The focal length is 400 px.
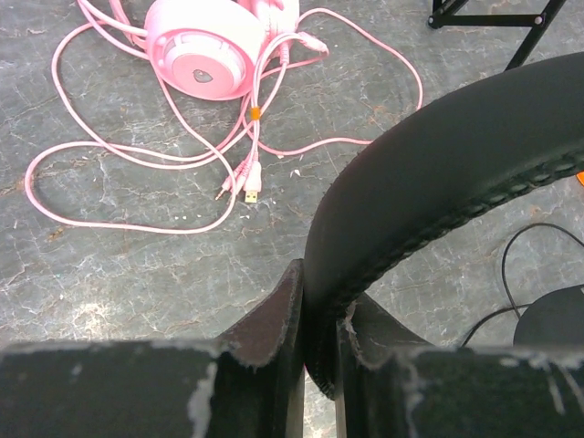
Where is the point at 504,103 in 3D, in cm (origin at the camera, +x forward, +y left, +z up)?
(7.1, -4.0, 2.2)

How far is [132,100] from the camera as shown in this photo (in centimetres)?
39.2

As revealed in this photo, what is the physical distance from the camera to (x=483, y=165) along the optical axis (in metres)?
0.067

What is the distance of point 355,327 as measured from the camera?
8.5cm

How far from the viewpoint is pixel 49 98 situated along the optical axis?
0.374 meters

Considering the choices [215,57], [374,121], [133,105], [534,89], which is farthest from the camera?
[374,121]

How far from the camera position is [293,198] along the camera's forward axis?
42.0 centimetres

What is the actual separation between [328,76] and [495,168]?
41.8 centimetres

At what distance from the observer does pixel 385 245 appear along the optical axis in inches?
2.99

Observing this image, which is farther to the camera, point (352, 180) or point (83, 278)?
point (83, 278)

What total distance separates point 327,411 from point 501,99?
39.0 centimetres

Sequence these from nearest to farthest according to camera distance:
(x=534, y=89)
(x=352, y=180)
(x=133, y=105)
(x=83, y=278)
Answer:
(x=534, y=89) < (x=352, y=180) < (x=83, y=278) < (x=133, y=105)

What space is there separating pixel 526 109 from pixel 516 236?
0.491 meters

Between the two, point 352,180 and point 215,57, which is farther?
point 215,57

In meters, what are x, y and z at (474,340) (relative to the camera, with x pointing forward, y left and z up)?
(0.452, -0.217, -0.145)

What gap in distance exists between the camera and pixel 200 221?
0.392 metres

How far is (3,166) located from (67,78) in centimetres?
9.7

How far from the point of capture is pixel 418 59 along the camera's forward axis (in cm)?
49.1

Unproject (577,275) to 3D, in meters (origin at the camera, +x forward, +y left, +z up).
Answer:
(0.509, -0.393, -0.077)

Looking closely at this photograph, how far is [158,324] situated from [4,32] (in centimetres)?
29.6

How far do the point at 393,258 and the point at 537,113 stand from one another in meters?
0.037

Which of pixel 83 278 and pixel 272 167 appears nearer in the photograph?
pixel 83 278

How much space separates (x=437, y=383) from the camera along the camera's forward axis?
32 mm
